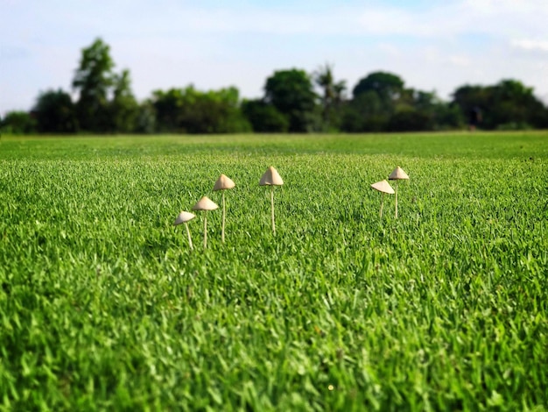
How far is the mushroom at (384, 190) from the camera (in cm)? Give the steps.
Edges: (372, 183), (381, 217)
Physical span: about 27.4 cm
Span in pixels = sqrt((381 - 372)^2 + (217 - 183)^2) = 35 px
Focal length: about 540 px
Distance from the camera = focal length * physical span / span in pixels = 540 * 27.4 / 35 = 422.7 cm
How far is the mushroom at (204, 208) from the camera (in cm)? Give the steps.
Edges: (217, 204), (204, 248)
Physical span: about 28.0 cm
Span in pixels = sqrt((217 - 204)^2 + (248 - 204)^2) = 46 px
Distance from the camera = focal length * physical span / span in pixels = 540 * 28.0 / 46 = 328.7 cm
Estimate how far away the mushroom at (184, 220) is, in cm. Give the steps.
Edges: (193, 213), (191, 249)
Physical span: about 22.3 cm
Span in pixels = sqrt((193 - 191)^2 + (249 - 213)^2) = 36 px
Distance from the camera = focal length * physical span / span in pixels = 540 * 22.3 / 36 = 334.5 cm
